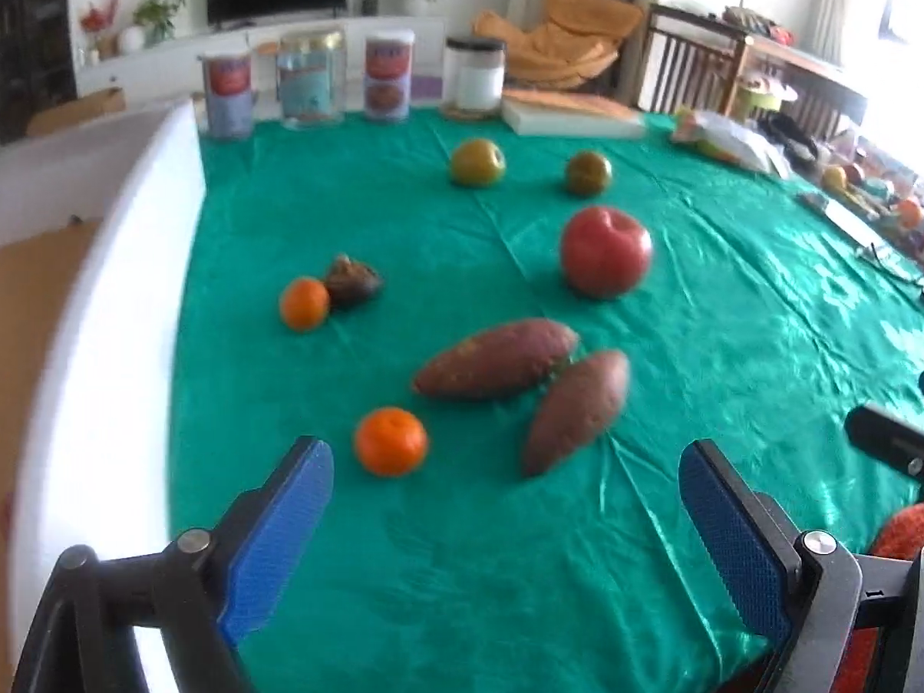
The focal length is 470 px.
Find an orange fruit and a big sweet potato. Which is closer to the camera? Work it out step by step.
Orange fruit: at (391, 440), depth ≈ 20.8 cm
Big sweet potato: at (506, 360), depth ≈ 24.5 cm
Comparison: 20.8 < 24.5
Answer: orange fruit
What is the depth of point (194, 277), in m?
0.306
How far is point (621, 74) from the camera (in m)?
2.440
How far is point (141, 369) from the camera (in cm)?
18.4
